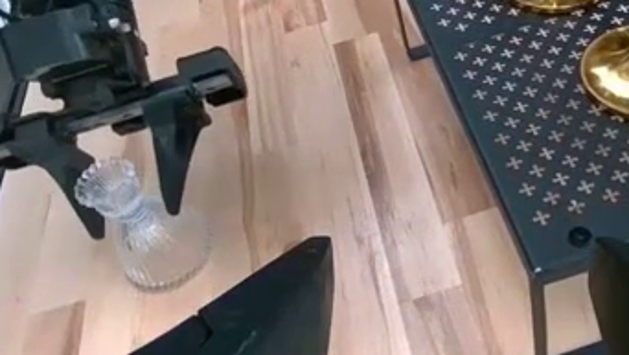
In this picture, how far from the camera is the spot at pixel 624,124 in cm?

Close to 25.8 cm.

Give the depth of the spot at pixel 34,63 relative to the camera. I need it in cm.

Depth: 37.7 cm.

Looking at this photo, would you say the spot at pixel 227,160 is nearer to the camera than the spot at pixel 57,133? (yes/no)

no

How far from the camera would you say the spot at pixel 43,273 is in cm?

It's roughly 50.2 cm from the lens.

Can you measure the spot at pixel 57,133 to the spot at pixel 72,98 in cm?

I get 2.9 cm.

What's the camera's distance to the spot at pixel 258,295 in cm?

About 8.2 cm.

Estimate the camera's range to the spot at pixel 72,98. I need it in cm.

That's 41.4 cm.

